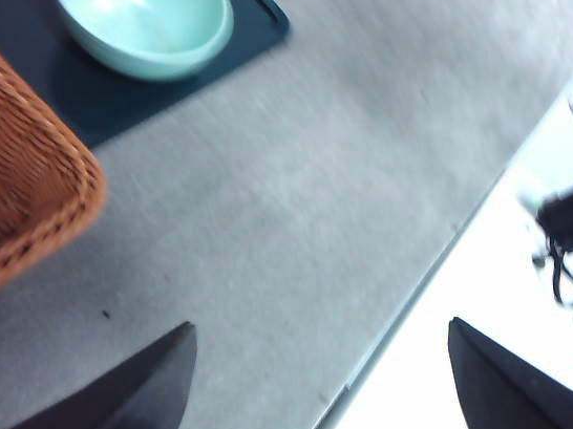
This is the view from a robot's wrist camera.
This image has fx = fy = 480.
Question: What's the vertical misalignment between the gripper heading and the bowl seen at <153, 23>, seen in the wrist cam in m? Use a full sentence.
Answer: Seen from the wrist camera, the bowl seen at <153, 23> sits off the gripper axis vertically, at 0.084 m up.

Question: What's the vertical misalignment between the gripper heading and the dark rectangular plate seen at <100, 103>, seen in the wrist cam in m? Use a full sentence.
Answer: Seen from the wrist camera, the dark rectangular plate seen at <100, 103> sits off the gripper axis vertically, at 0.027 m up.

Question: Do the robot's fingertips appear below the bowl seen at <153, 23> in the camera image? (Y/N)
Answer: Y.

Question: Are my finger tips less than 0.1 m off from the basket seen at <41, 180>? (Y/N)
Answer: N

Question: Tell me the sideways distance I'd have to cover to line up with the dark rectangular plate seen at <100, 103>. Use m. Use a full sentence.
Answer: Taken left-right from the claw, the dark rectangular plate seen at <100, 103> is located 0.165 m to the left.

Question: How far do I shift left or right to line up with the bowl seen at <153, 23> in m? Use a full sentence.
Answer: To be in line with the bowl seen at <153, 23>, the fingertips should slide 0.142 m to the left.

